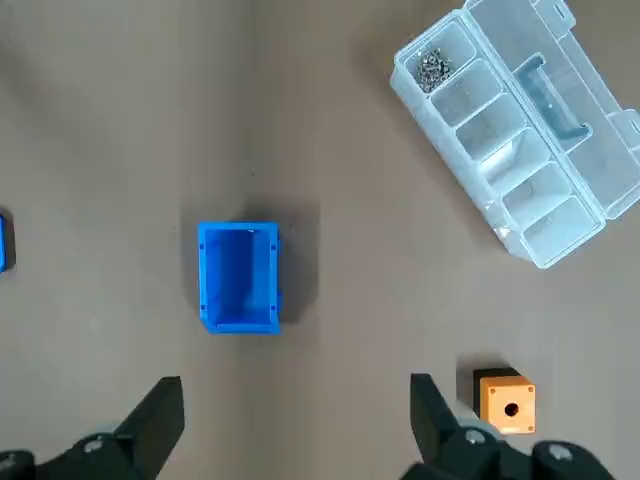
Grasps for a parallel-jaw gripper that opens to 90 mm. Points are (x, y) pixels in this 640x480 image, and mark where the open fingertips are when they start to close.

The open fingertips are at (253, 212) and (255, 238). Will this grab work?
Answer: Yes

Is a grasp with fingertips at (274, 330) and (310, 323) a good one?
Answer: No

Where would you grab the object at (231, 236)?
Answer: [[189, 252], [230, 273]]

